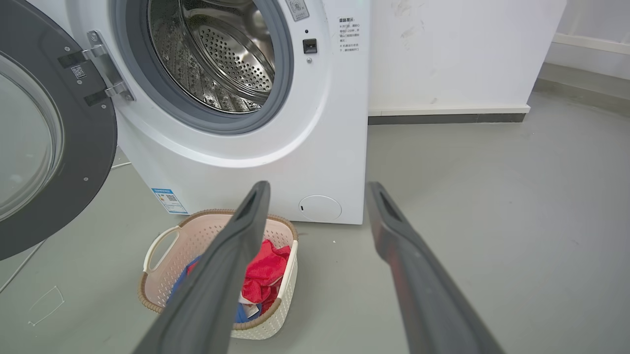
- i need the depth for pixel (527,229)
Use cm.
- about 62.7 centimetres
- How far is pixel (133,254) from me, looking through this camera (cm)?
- about 70.9 centimetres
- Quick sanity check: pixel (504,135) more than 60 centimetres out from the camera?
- yes
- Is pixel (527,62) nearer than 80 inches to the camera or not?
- yes
